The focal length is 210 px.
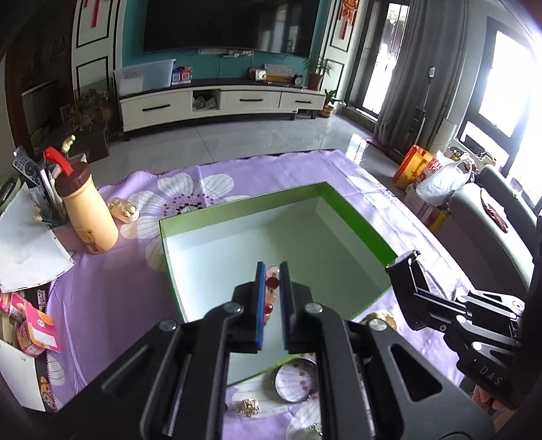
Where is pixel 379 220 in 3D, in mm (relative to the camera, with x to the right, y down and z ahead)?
(239, 12, 416)

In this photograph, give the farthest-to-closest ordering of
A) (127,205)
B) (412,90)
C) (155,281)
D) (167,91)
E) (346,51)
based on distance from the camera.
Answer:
(346,51)
(412,90)
(167,91)
(127,205)
(155,281)

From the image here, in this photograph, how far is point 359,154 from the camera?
1.767 m

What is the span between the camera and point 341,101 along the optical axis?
7.652ft

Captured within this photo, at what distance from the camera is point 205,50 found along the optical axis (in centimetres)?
137.1

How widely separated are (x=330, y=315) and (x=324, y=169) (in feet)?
1.644

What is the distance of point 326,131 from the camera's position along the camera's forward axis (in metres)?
2.037

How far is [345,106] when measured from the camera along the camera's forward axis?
2.558 meters

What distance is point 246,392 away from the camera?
0.551ft

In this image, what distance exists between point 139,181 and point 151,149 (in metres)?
1.184

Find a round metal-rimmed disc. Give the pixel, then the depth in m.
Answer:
[296, 381], 0.185 m

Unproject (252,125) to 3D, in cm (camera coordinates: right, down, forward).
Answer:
(-16.7, -82.2, 180.0)

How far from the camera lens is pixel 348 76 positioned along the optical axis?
2248 mm

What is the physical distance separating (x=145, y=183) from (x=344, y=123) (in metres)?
2.639

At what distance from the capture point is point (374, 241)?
285 millimetres

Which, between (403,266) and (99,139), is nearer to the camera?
(403,266)

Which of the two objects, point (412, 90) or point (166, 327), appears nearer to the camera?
point (166, 327)

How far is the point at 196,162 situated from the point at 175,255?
3.592 feet
